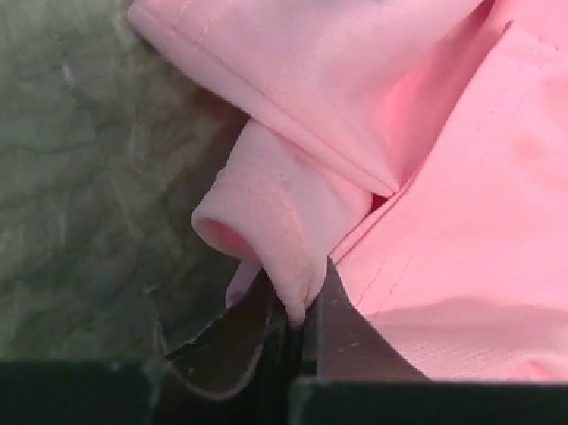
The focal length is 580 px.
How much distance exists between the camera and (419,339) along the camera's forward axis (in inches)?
5.96

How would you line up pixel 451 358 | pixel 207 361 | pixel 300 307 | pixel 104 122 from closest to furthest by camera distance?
pixel 207 361, pixel 300 307, pixel 104 122, pixel 451 358

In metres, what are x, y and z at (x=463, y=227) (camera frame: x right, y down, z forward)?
(0.050, 0.004, 0.157)

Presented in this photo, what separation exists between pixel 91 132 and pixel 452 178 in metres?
0.093

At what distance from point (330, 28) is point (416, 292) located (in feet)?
0.240

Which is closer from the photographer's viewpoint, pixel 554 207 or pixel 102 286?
pixel 102 286

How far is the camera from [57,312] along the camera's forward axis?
12.5 cm

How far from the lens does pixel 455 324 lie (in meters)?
0.156

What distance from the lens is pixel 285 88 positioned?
122 mm

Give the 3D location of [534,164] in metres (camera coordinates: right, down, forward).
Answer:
(0.074, -0.014, 0.163)

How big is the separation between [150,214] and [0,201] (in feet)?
0.103

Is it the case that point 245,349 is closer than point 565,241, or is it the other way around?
point 245,349

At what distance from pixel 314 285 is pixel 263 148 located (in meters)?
0.033

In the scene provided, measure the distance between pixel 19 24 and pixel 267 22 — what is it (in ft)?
0.163

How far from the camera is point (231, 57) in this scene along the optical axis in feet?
0.399

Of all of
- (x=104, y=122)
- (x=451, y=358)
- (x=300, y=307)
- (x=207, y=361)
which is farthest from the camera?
(x=451, y=358)

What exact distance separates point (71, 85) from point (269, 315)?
0.066 meters

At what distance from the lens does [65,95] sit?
123 millimetres

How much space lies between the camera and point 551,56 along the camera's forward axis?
0.542 feet

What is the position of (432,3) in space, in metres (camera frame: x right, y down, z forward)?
(0.037, -0.051, 0.137)

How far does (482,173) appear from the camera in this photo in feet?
0.518

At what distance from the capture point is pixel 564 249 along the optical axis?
167mm

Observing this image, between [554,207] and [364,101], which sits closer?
[364,101]
